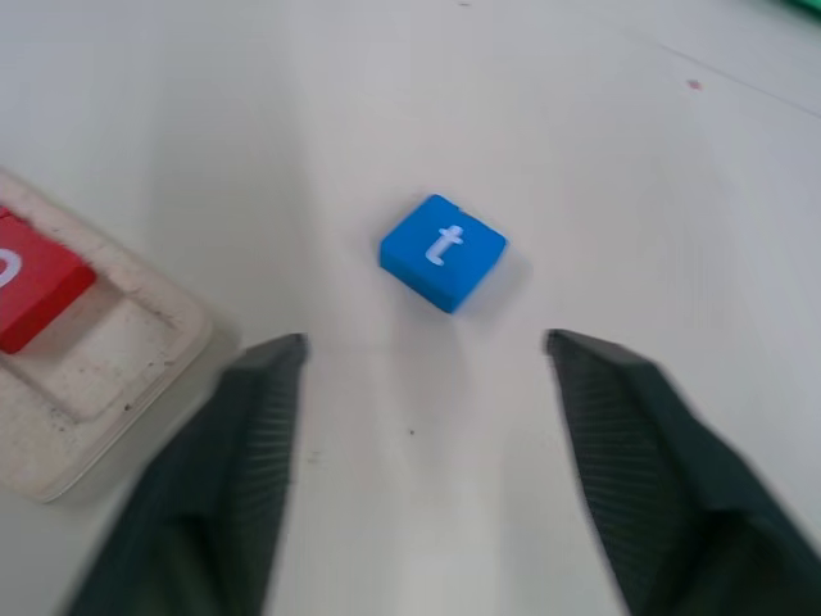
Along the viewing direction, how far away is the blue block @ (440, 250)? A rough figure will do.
about 16 cm

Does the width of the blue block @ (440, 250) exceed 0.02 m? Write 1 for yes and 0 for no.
1

